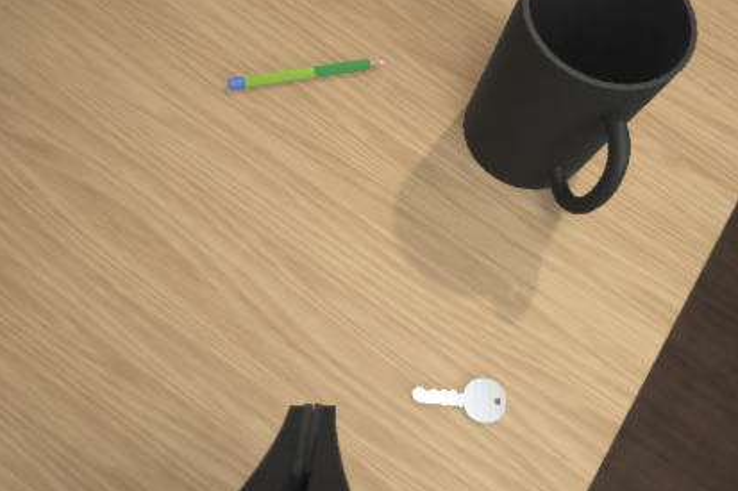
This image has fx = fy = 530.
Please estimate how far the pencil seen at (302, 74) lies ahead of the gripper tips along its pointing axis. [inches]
9.9

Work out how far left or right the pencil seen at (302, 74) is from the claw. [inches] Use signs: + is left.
+1.0

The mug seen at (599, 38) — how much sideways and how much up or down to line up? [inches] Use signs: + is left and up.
[-6.0, +4.8]

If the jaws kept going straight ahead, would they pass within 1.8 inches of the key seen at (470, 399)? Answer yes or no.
no

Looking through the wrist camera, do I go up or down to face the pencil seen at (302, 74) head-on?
up

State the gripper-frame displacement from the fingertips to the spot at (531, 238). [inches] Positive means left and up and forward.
[-4.7, +0.2, +8.3]

